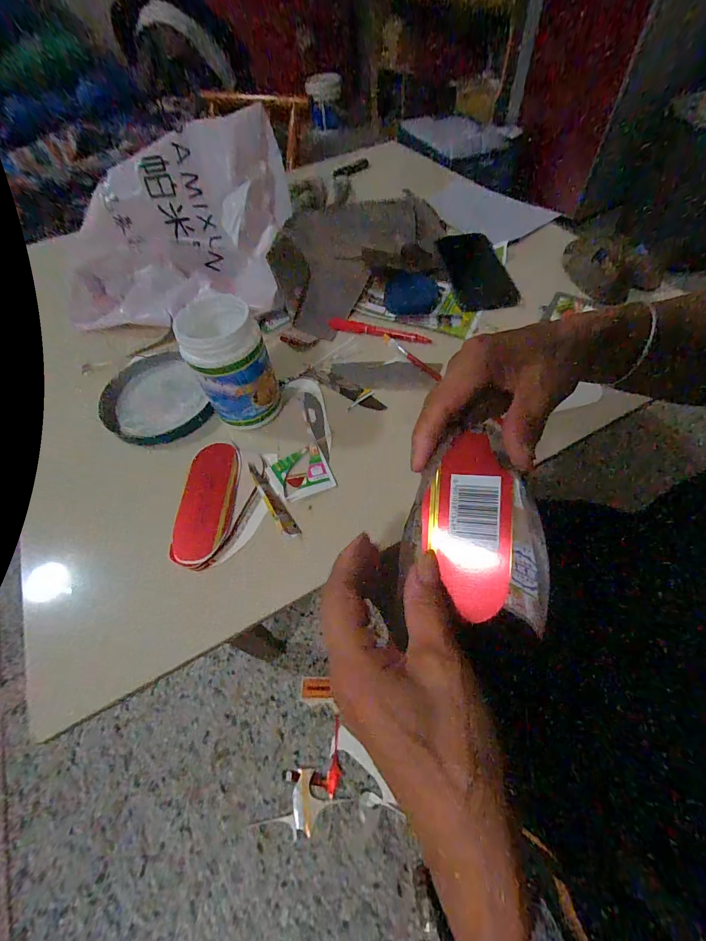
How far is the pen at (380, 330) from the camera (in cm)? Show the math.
Edge pixels: (329, 323), (430, 338)
True size across the view: about 12.8 cm
Size in pixels = sqrt((430 - 329)^2 + (338 - 323)^2) = 102 px
Focal length: about 370 px
Depth = focal length * true size / size in pixels = 370 * 12.8 / 102 = 46.4 cm
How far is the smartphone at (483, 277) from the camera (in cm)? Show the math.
Edge pixels: (461, 233), (494, 310)
True size across the view: about 11.8 cm
Size in pixels = sqrt((494 - 461)^2 + (310 - 233)^2) = 84 px
Depth = focal length * true size / size in pixels = 370 * 11.8 / 84 = 52.0 cm
